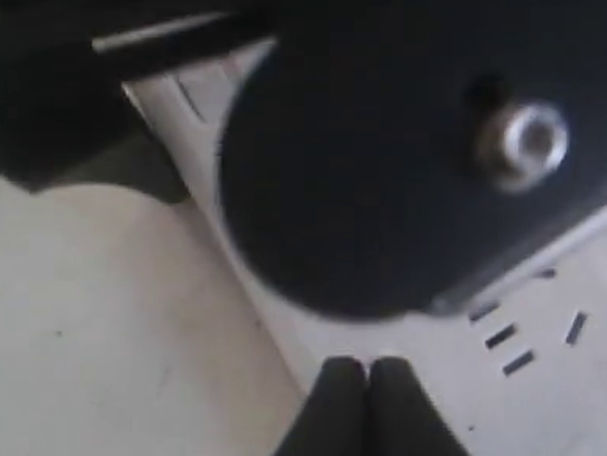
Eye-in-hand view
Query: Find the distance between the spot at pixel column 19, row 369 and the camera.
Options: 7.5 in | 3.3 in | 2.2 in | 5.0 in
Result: 7.5 in
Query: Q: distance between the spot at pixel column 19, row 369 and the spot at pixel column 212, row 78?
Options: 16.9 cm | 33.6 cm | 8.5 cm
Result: 8.5 cm
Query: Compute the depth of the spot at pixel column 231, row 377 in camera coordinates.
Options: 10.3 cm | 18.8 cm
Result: 18.8 cm
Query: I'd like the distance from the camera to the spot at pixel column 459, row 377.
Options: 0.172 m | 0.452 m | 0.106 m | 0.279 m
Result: 0.172 m
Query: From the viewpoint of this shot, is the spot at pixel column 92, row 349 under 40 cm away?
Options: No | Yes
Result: Yes
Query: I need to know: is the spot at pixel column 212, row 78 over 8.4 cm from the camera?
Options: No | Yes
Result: Yes
